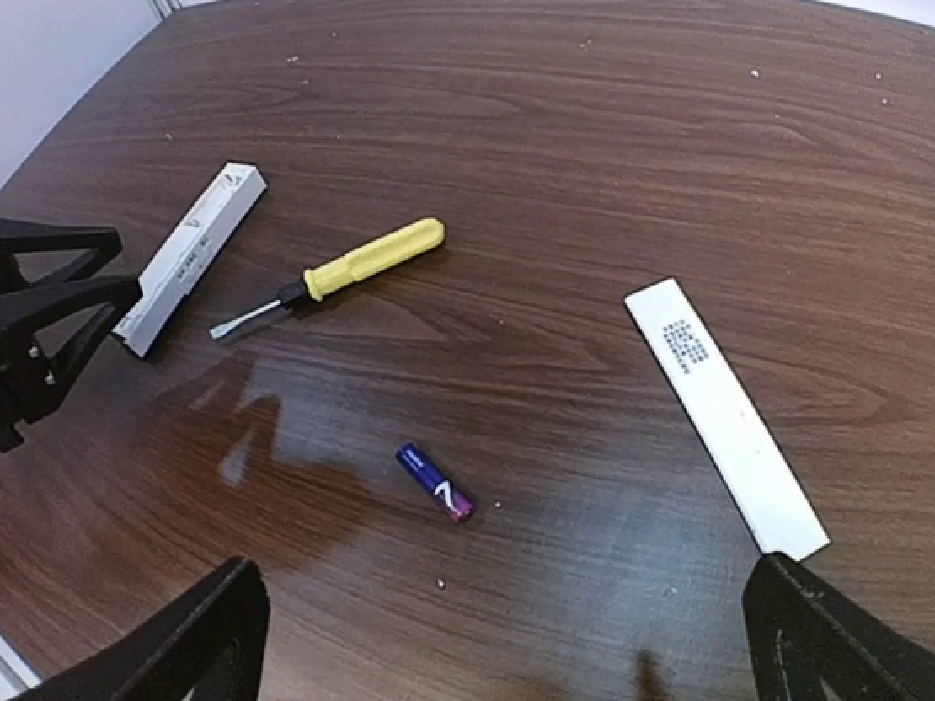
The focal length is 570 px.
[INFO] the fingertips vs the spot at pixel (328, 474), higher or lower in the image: lower
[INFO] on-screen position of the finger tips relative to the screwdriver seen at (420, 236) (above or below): below
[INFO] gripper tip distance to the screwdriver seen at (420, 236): 243 mm
